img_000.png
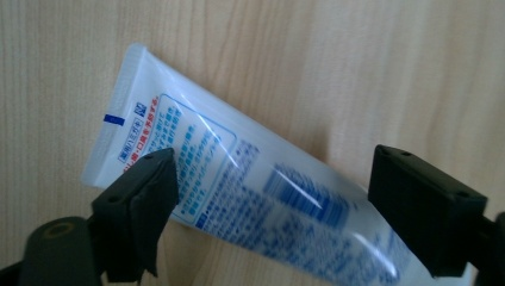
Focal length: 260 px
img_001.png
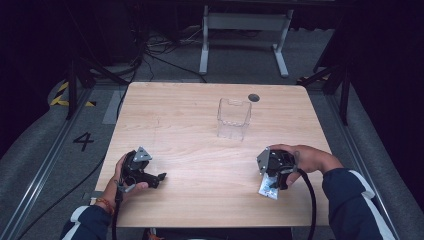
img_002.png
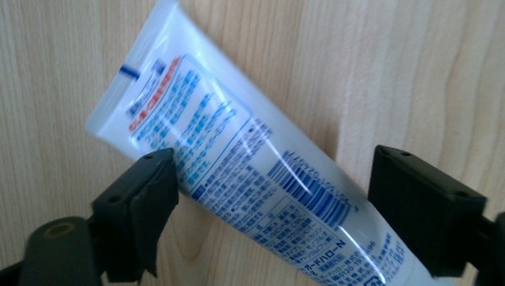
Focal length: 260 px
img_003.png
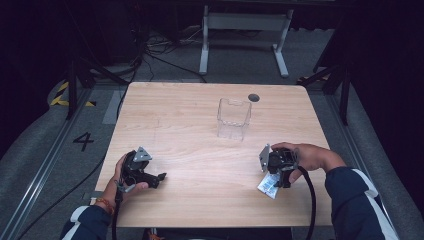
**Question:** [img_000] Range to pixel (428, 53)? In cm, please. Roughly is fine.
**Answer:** 12 cm

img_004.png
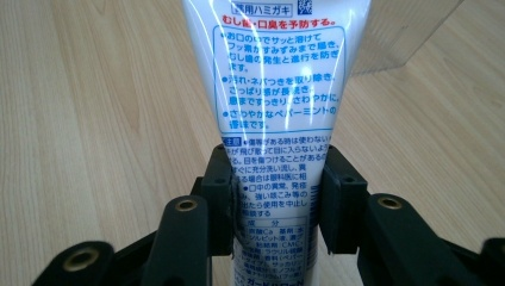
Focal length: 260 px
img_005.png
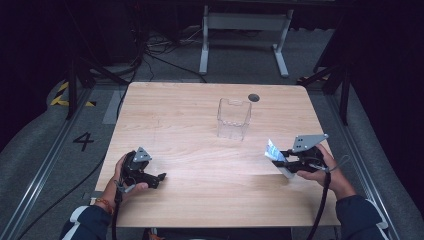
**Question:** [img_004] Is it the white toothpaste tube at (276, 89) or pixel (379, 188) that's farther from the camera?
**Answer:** pixel (379, 188)

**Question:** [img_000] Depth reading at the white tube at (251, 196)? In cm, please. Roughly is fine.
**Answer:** 11 cm

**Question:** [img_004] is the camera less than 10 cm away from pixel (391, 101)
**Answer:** no

